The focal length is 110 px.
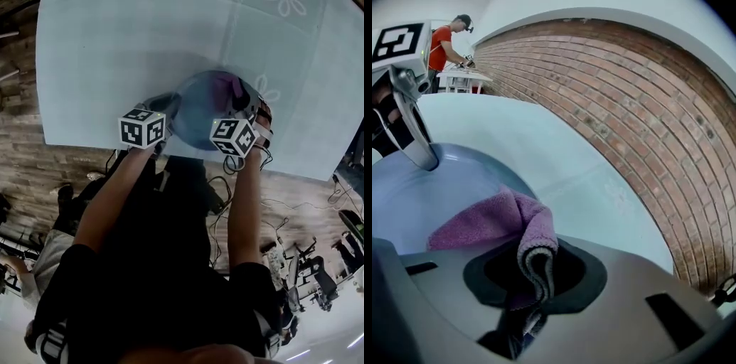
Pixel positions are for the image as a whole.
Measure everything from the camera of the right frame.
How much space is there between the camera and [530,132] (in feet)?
0.98

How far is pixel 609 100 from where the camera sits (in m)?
0.42

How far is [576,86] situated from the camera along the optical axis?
1.565ft

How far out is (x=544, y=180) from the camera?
0.20 m

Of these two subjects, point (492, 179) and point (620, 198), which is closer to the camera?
point (492, 179)

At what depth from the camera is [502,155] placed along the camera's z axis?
185 millimetres

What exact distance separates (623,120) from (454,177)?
60.7cm

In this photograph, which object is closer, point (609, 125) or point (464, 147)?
point (464, 147)

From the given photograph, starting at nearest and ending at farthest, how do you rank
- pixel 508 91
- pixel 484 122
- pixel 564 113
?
pixel 484 122 → pixel 564 113 → pixel 508 91

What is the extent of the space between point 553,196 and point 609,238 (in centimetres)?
14.3

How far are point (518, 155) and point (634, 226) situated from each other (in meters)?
0.37

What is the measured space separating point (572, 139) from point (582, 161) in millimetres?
156

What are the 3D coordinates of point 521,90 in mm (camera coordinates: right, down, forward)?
(-262, -793, 727)

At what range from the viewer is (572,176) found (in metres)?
0.26

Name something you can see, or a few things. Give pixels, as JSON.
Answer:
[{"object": "purple cloth", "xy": [499, 218]}, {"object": "red shirt", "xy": [439, 53]}]

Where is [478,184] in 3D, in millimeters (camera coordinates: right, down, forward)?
(-104, 4, 126)

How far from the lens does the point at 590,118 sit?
0.50 metres

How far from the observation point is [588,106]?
0.48 metres
